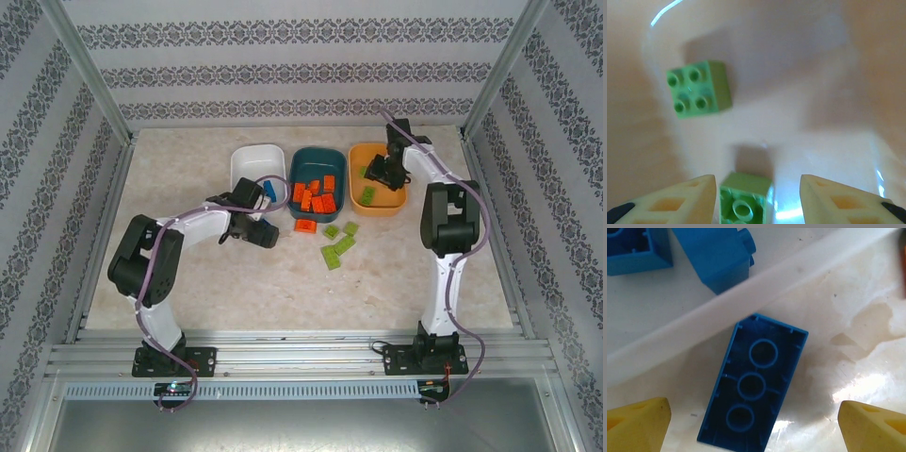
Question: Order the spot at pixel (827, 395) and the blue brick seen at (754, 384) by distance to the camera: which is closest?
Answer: the blue brick seen at (754, 384)

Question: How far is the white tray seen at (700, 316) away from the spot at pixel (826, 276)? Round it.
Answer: 7 cm

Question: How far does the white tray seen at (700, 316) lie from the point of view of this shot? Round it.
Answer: 10 cm

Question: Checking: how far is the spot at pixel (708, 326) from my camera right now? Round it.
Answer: 10 cm

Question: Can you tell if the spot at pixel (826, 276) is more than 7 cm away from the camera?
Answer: yep

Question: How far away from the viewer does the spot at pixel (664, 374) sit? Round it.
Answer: 10 cm

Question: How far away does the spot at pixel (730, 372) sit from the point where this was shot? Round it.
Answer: 9 cm

